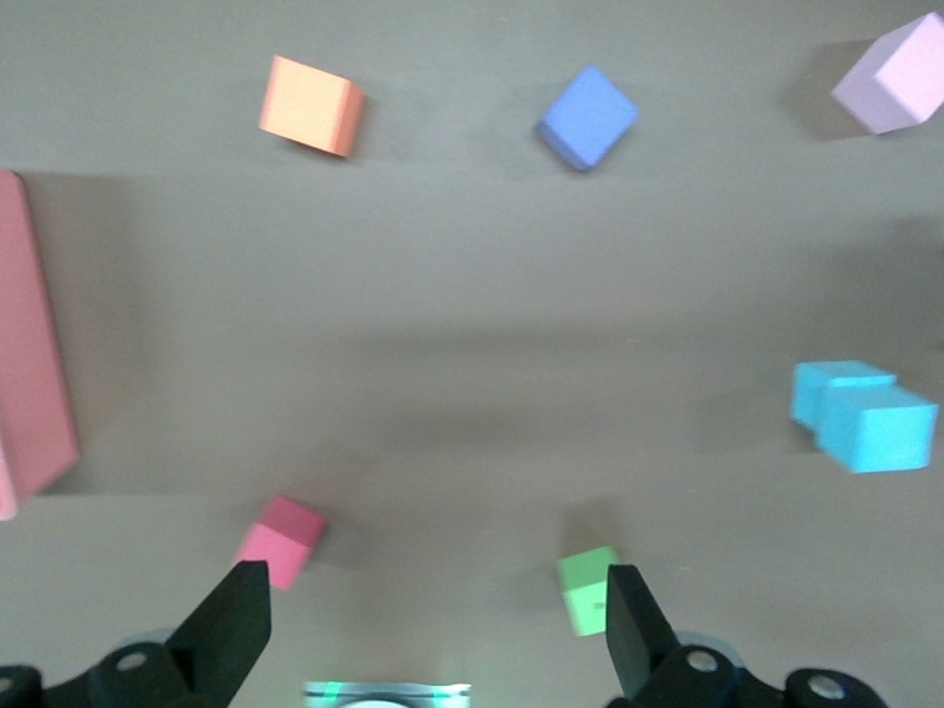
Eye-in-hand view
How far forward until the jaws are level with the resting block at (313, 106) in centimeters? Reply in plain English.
About 33 cm.
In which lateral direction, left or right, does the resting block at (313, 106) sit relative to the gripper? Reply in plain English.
Left for the resting block at (313, 106).
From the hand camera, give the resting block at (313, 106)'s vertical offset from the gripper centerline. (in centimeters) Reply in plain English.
Approximately 24 cm up.
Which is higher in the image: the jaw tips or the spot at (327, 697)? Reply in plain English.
In the image, the jaw tips appear higher than the spot at (327, 697).
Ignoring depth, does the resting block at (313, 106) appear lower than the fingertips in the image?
No.
